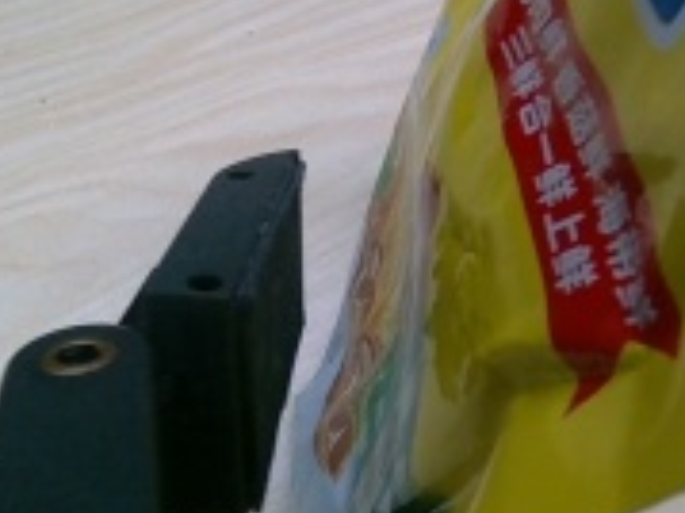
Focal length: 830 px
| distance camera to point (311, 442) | 169 millimetres |
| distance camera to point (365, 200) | 219 millimetres |
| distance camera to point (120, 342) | 79 millimetres |
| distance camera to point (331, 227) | 214 millimetres |
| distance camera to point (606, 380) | 65 millimetres |
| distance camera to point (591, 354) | 66 millimetres |
